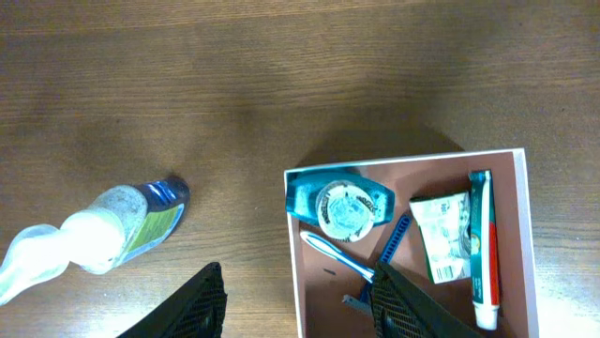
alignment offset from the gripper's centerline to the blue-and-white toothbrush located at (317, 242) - right: 0.018 m, down: 0.141 m
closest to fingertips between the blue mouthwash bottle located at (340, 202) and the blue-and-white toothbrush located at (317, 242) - the blue mouthwash bottle
